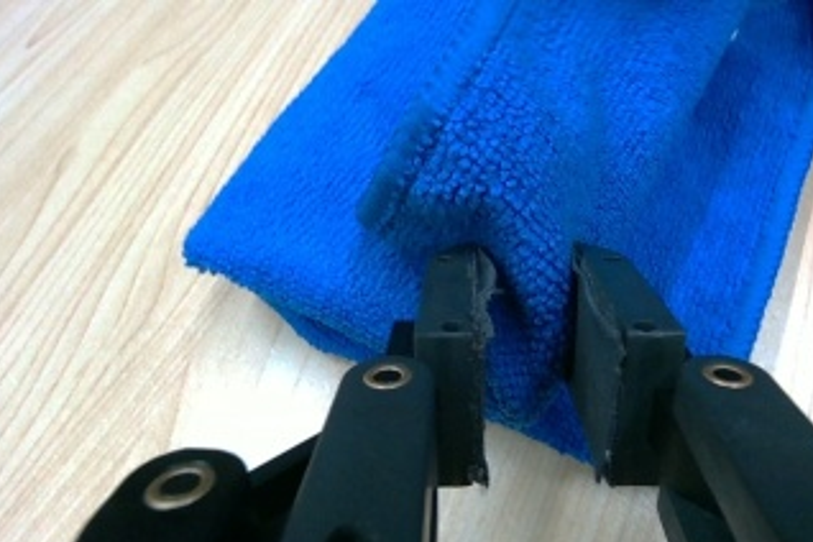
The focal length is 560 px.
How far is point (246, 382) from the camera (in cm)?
14.6
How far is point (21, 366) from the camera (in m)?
0.16
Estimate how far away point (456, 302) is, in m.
0.09
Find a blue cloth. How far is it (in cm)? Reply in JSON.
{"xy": [520, 126], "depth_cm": 9.6}
